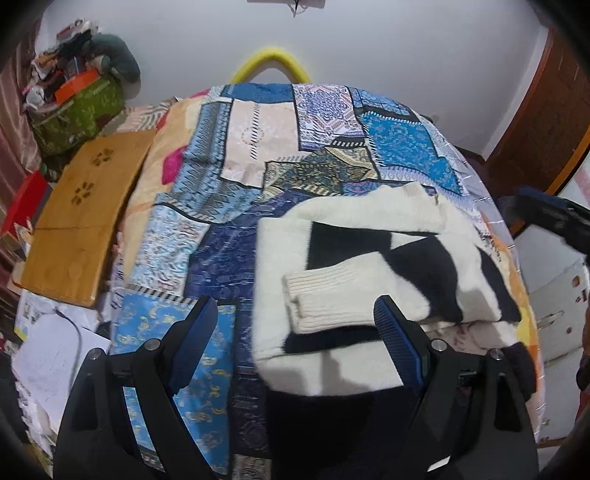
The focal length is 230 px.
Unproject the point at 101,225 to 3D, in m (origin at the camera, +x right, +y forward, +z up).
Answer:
(-0.398, 0.343, 0.028)

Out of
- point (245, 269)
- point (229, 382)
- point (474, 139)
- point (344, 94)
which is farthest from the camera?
point (474, 139)

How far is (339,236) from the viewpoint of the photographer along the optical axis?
266 mm

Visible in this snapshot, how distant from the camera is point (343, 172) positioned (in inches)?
16.39

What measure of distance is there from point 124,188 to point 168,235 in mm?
254

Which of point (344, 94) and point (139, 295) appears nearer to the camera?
point (139, 295)

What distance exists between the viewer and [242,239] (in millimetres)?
301

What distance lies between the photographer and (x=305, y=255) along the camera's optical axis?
0.252 meters

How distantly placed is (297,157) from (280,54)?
3.278 ft

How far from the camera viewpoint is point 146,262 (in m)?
0.256

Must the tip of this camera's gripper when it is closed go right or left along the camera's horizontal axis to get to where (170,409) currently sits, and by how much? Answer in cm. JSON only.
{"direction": "left", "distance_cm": 3.4}

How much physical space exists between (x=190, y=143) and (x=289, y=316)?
415 mm

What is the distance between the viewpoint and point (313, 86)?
0.563 metres

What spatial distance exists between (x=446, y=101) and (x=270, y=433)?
2.032 metres

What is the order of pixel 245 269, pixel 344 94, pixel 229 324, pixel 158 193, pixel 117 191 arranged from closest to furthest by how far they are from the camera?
pixel 229 324, pixel 245 269, pixel 158 193, pixel 117 191, pixel 344 94

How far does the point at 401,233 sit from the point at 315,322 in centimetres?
17.2

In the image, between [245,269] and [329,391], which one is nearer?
[329,391]

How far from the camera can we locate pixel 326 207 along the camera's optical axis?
292 mm

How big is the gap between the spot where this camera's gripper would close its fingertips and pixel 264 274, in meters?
0.109

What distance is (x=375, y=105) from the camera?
1.826 feet

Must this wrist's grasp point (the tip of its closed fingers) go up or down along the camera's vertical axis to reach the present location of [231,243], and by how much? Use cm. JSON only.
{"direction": "up", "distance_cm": 2.9}

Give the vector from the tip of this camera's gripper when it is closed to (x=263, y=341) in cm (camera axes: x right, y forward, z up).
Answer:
(-2.8, 6.2, -5.9)

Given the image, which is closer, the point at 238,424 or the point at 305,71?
the point at 238,424

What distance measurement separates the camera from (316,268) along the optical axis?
24.4 centimetres

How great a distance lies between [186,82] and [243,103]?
95.2 cm

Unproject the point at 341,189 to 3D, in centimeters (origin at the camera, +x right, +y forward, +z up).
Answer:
(8.0, 37.3, 8.3)

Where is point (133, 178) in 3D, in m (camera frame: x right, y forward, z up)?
(-0.373, 0.418, 0.141)
